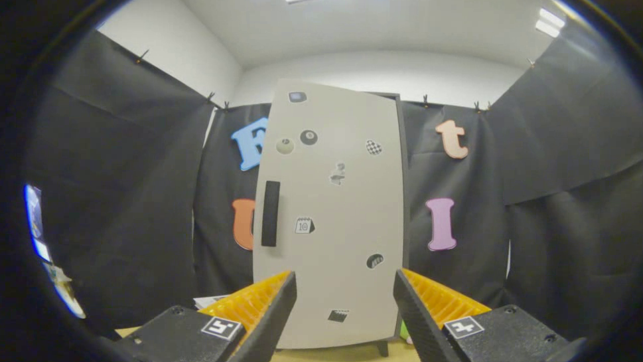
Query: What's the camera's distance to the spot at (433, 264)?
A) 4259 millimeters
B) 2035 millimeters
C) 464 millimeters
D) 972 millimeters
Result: D
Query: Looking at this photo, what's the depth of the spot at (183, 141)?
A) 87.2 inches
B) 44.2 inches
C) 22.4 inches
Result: B
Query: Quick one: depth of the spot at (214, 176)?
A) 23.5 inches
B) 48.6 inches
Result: B
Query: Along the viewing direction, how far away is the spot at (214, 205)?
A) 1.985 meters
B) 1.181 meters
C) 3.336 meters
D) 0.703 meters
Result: B
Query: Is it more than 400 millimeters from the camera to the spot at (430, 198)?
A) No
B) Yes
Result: B
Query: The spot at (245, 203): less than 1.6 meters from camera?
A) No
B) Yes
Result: B
